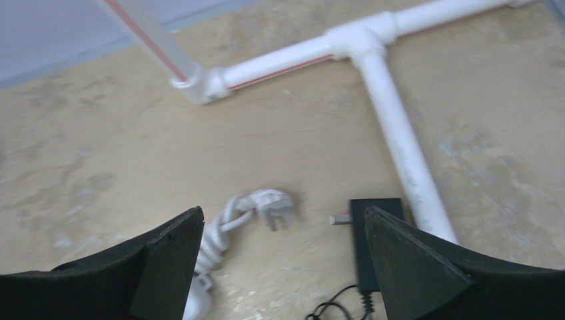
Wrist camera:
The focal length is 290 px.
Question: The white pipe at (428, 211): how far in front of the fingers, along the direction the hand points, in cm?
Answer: 5.0 cm

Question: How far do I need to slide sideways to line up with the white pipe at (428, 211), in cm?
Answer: 11.6 cm to the right

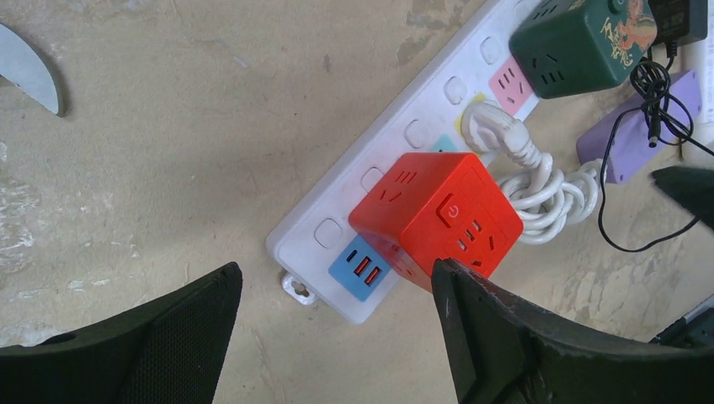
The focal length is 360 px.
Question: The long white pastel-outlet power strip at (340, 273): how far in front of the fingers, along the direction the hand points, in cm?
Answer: 3.2 cm

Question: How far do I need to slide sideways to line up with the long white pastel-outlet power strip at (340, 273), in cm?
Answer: 0.5 cm to the left

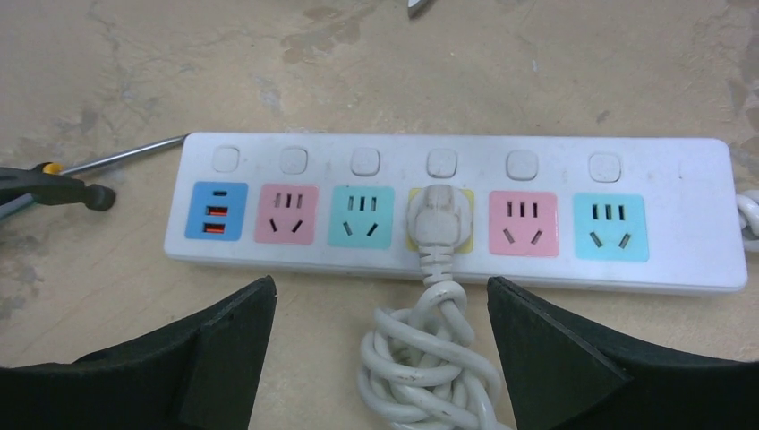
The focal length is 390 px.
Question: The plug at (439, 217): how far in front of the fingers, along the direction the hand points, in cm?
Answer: 3.7 cm

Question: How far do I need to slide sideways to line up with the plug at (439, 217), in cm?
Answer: 2.5 cm to the right

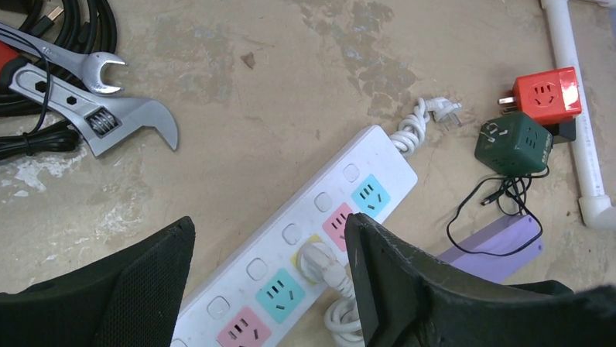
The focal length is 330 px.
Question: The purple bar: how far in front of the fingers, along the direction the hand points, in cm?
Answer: 11.9 cm

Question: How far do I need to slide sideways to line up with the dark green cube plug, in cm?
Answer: 26.6 cm to the right

